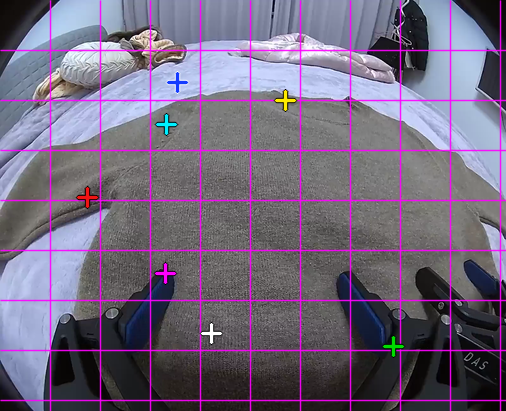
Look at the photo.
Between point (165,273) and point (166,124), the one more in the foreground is point (165,273).
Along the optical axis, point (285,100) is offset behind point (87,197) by 9 centimetres.
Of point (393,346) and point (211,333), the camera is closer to point (393,346).
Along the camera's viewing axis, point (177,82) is 28 centimetres out.
